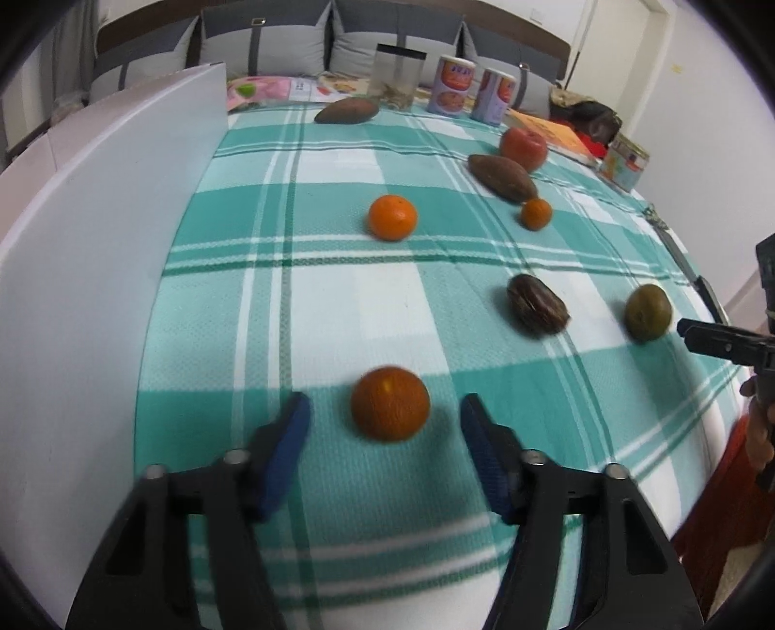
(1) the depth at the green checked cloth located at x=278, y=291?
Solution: 15.8 cm
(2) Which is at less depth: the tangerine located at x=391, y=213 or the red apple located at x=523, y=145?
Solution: the tangerine
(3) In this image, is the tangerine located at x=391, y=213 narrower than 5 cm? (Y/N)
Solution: Y
